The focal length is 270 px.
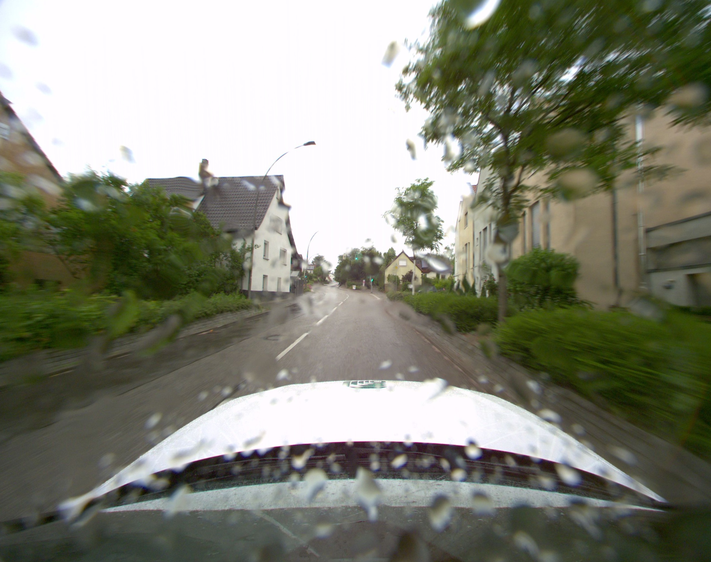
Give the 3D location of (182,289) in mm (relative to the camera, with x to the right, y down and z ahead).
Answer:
(-8236, 442, 12314)

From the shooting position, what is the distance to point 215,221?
1739cm

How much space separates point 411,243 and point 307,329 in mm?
9856

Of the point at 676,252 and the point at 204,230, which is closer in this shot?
the point at 676,252

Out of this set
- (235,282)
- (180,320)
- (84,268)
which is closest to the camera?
(180,320)

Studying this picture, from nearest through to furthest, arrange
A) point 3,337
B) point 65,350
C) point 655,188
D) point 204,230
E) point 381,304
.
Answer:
point 3,337, point 65,350, point 655,188, point 204,230, point 381,304

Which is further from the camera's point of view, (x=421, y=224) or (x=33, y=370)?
(x=421, y=224)

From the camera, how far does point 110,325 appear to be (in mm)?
5848

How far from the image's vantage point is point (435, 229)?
50.1 feet

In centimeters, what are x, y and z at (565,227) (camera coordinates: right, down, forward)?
(758, -189, 985)

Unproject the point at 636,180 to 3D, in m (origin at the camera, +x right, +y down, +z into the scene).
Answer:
(5.08, -1.78, 4.89)

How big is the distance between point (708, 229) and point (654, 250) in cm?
191

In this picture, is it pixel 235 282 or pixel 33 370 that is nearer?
pixel 33 370

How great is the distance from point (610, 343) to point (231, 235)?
1781cm

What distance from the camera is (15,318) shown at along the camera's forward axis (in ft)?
14.8

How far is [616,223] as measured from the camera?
9013 millimetres

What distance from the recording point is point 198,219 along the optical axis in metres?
14.7

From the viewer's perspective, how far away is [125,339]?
19.9ft

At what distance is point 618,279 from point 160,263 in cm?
1758

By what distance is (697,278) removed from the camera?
739 cm

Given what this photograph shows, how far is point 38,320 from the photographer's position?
4.71 metres

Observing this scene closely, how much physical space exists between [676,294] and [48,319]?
15195mm

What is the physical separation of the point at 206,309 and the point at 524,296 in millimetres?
11452
